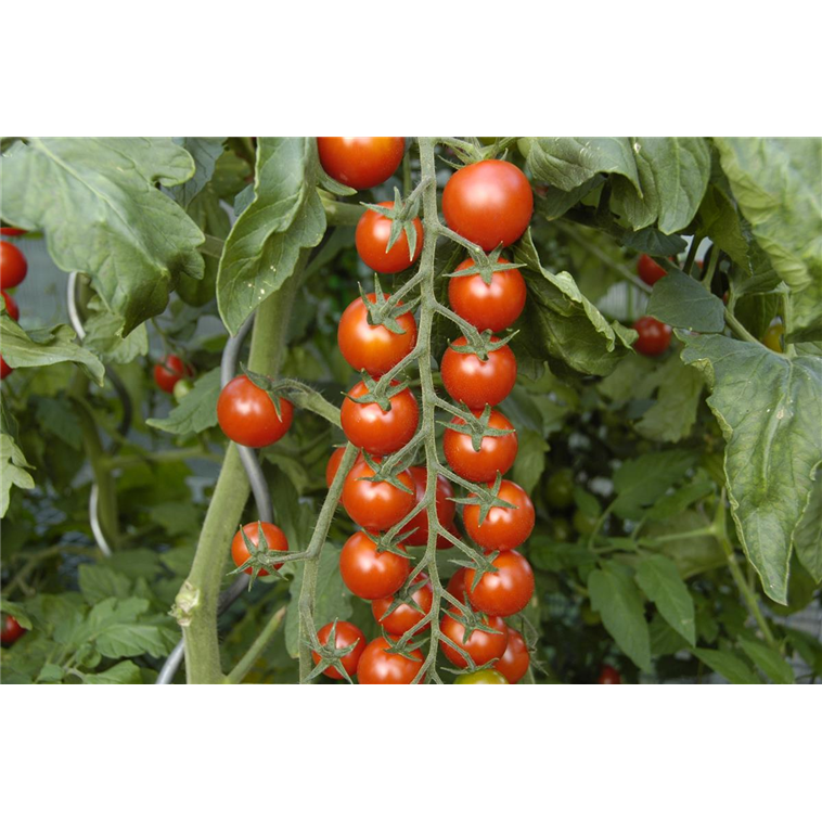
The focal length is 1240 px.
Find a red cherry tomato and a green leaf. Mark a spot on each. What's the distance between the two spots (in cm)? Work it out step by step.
Red cherry tomato: at (360, 158), depth ≈ 43.9 cm
Green leaf: at (271, 228), depth ≈ 40.8 cm
Offset across the image ≈ 4.1 cm
Depth offset = 43.9 - 40.8 = 3.1 cm
Total distance = sqrt(offset across the image^2 + depth offset^2) = sqrt(4.1^2 + 3.1^2) = 5.1 cm
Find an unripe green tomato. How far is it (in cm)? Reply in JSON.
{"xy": [482, 678], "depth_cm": 46.4}
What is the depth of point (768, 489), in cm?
43.3
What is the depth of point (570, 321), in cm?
45.9
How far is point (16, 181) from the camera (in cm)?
40.6
